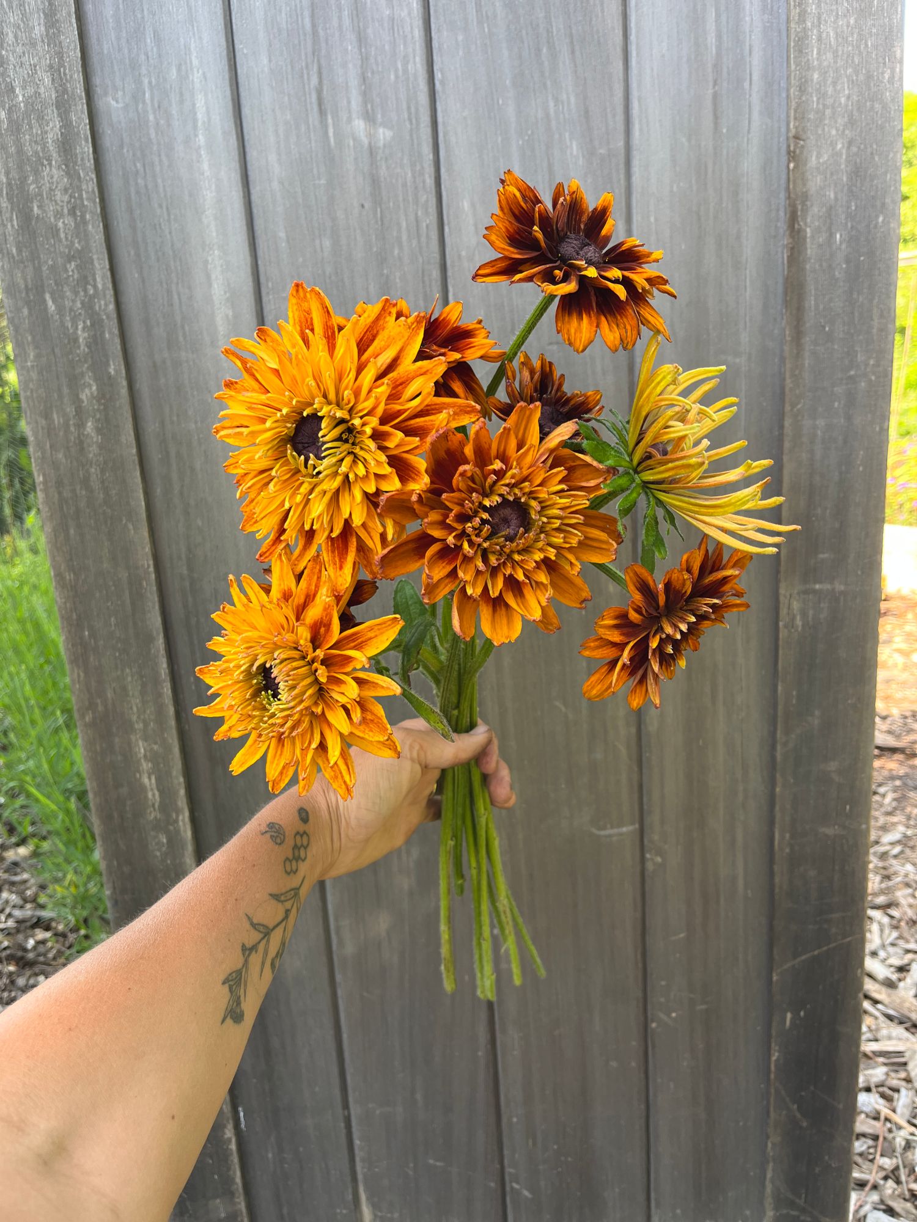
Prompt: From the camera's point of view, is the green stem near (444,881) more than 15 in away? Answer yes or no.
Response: yes

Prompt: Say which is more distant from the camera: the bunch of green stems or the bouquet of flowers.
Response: the bunch of green stems

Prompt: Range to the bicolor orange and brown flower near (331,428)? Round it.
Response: about 15 in

